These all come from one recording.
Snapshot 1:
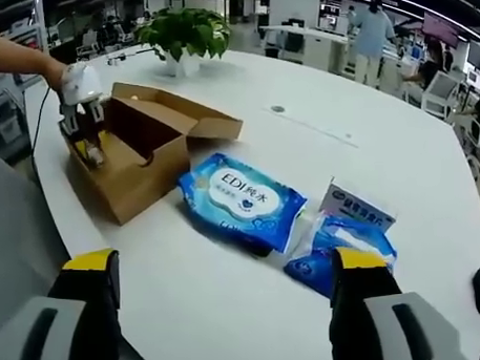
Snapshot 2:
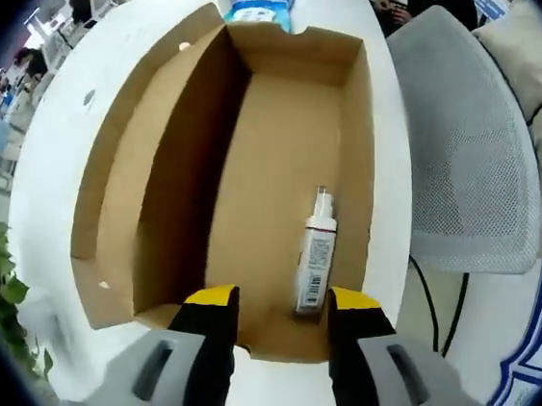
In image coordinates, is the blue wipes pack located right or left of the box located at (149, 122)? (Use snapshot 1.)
right
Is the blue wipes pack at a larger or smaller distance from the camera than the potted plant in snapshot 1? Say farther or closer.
closer
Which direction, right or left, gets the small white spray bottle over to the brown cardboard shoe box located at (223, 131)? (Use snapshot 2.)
left
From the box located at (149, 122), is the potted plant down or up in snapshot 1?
up
